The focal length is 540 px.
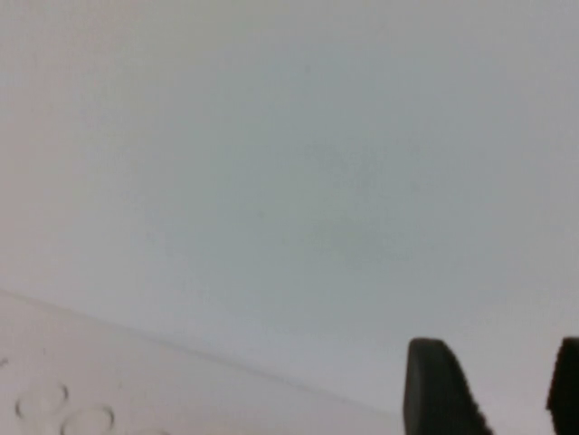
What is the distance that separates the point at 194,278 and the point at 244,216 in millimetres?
74

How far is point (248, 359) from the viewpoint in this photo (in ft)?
1.417

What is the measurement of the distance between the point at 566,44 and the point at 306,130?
14.5cm

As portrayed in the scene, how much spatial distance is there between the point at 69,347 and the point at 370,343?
244mm

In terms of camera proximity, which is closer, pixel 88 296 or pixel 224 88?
pixel 224 88

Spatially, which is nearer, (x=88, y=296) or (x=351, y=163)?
(x=351, y=163)

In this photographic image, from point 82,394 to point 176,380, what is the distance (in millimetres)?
67

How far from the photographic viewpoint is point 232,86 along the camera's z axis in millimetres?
345

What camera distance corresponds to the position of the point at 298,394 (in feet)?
1.339

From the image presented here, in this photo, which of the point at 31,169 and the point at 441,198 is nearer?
the point at 441,198

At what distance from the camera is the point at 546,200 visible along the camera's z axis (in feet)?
0.990

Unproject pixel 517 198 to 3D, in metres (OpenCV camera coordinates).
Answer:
(0.131, -0.014, 0.307)

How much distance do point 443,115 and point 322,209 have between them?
9.5 cm

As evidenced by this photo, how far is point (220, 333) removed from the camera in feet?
1.415

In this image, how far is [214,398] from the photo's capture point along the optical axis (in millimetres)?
403

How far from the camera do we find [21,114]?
41.6cm

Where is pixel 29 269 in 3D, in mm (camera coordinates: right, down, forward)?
(-222, 40, 484)

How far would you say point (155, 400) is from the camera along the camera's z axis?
399 millimetres

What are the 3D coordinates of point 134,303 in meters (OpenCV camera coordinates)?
(-0.123, 0.066, 0.455)

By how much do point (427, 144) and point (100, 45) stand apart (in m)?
0.224

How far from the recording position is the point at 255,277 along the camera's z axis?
0.396 metres
